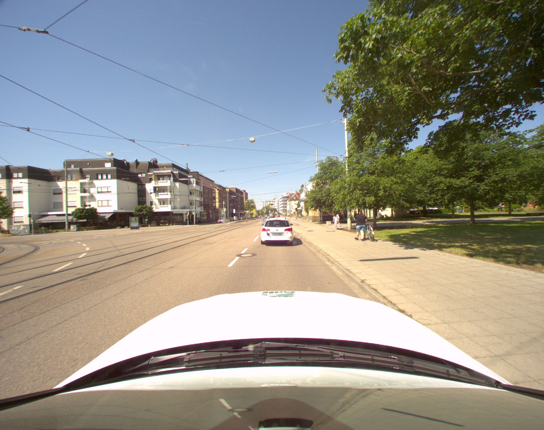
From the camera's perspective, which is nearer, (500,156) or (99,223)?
(500,156)

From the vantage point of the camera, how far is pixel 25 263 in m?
8.46

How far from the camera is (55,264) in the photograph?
25.9 feet

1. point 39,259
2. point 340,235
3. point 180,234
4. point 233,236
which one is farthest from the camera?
point 180,234

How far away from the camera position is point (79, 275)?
6127 millimetres

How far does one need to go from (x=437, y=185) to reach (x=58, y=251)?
27111 millimetres

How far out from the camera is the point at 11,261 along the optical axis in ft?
29.0

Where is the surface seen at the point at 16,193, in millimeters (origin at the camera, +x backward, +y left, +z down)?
(-38805, 49463, -3876)

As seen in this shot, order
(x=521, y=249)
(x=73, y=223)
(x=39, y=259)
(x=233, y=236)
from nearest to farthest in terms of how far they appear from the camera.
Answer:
(x=521, y=249)
(x=39, y=259)
(x=233, y=236)
(x=73, y=223)

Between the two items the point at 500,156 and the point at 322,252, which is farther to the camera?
the point at 500,156

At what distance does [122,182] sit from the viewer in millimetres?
43509

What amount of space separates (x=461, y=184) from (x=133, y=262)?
2210cm

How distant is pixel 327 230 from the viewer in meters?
18.3

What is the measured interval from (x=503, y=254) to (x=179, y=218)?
5249cm

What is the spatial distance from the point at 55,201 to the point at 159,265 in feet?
178

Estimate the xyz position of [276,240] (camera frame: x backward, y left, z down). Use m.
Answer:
(-9.82, -0.01, 1.29)

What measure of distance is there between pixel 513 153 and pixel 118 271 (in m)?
28.0

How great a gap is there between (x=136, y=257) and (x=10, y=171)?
54.0 m

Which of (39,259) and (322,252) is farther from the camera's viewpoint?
(39,259)

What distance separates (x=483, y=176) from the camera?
59.5 feet

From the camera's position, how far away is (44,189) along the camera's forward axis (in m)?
41.2

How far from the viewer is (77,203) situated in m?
41.3

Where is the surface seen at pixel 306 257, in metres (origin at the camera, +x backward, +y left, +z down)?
(-7.52, -1.15, 1.58)
